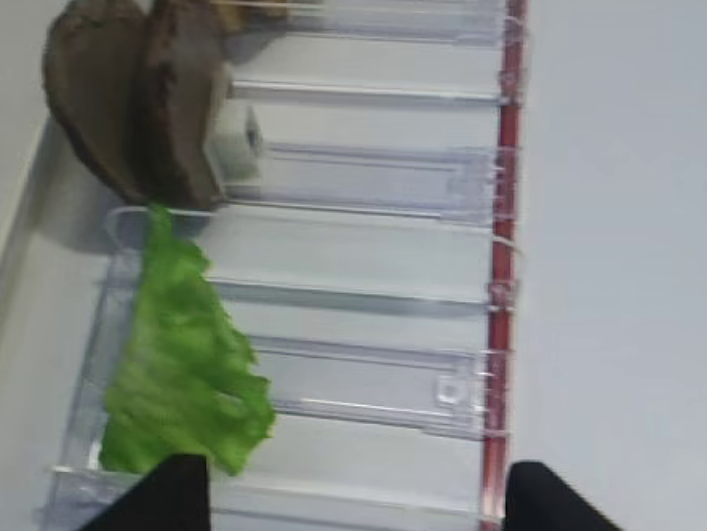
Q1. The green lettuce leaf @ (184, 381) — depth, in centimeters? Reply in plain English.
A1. The depth is 28.5 centimeters.

